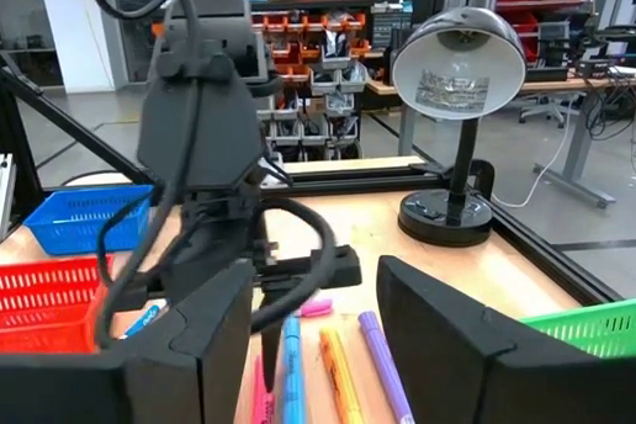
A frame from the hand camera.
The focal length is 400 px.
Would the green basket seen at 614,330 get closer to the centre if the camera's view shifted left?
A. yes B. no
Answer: B. no
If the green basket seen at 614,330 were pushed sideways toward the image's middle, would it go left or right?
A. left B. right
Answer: A. left
